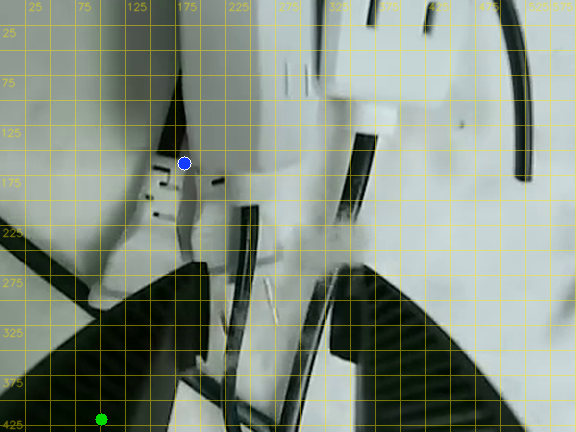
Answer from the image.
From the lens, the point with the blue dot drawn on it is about 156 millimeters away.
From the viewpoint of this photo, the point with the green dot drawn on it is 89 millimeters away.
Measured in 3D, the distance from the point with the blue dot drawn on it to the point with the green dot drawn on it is 78 millimeters.
